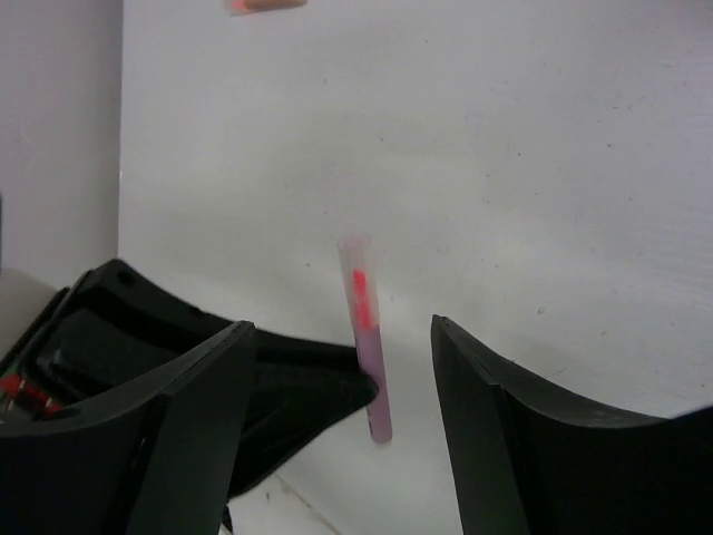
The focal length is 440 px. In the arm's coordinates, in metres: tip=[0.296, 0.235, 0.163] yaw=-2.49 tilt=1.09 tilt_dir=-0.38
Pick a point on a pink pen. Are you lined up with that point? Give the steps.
Pink pen: at (354, 251)
Going straight down, the gripper lands at: (521, 302)
Error right in the picture ≈ -0.128 m
Error up in the picture ≈ 0.032 m
Picture right, in the arm's axes = (cos(yaw), sin(yaw)) = (cos(-2.49), sin(-2.49)) = (-0.795, -0.606)
Picture up, in the arm's axes = (-sin(yaw), cos(yaw)) = (0.606, -0.795)
Move = error right * picture right + error up * picture up = -0.128 * (-0.795, -0.606) + 0.032 * (0.606, -0.795) = (0.121, 0.052) m
Goal = tip + move = (0.296, 0.235) + (0.121, 0.052) = (0.417, 0.287) m
Length of the move = sqrt(0.121^2 + 0.052^2) = 0.132 m
Lined up (within 0.02 m)? 0.132 >= 0.02, so no
